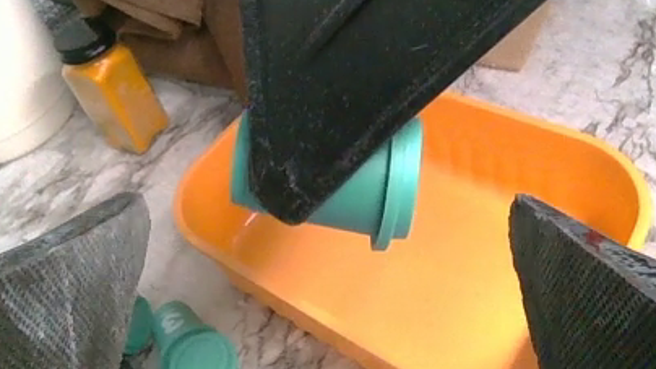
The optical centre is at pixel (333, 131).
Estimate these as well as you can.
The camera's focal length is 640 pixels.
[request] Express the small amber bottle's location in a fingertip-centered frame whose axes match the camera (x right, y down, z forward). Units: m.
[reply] (-0.159, -0.058, 0.309)
